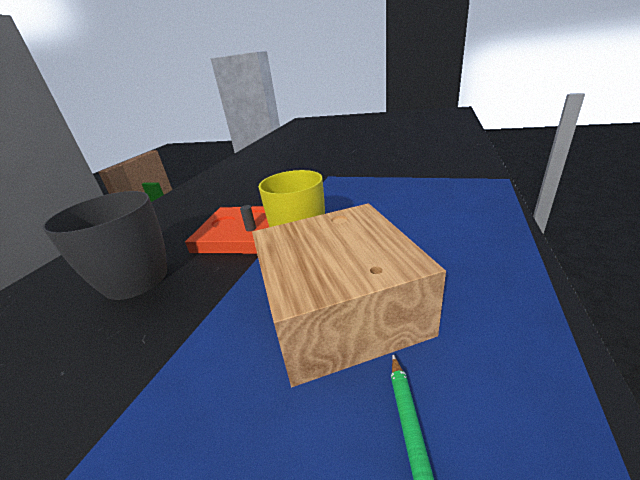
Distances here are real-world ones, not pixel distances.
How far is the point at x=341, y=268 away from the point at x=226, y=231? 23 cm
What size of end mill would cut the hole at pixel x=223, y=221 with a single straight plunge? 3 cm
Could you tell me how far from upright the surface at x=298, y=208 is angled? 2°
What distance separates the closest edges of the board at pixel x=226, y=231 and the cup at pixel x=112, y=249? 3 cm
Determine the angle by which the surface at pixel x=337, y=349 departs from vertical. 0°
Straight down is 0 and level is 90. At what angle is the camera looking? 59°
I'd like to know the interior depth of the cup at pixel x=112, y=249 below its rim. 8 cm
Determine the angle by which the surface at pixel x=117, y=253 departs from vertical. 5°
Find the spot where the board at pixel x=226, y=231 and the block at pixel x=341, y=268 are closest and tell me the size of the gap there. 6 cm
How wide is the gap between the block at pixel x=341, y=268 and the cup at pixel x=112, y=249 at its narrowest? 12 cm
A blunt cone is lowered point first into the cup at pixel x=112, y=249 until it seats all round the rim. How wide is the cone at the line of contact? 9 cm
